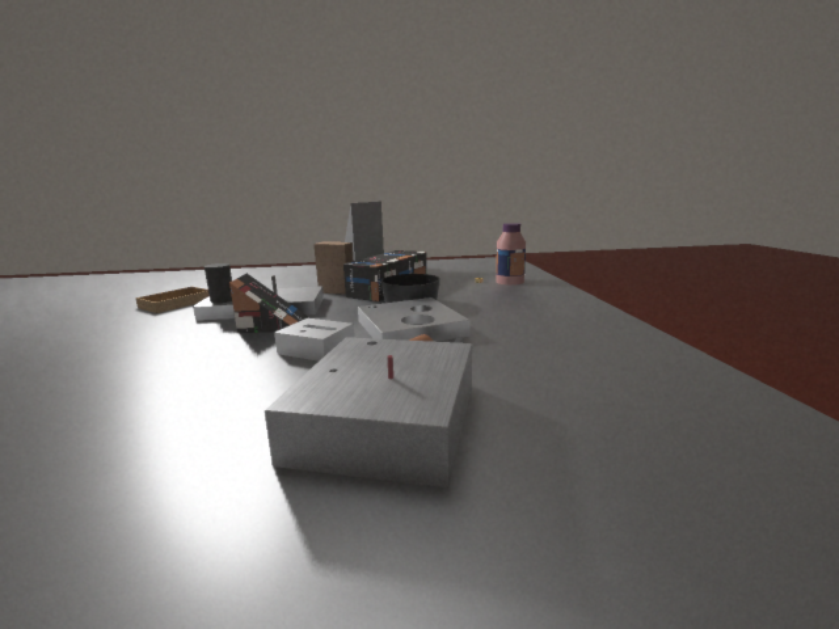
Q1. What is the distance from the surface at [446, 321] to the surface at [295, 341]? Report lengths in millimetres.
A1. around 166 mm

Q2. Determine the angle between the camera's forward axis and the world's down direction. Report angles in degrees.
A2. around 73°

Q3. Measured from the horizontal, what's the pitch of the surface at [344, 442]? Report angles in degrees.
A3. around 90°

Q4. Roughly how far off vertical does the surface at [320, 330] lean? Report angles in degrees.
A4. around 89°

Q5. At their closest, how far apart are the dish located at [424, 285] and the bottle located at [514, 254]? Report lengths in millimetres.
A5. around 152 mm

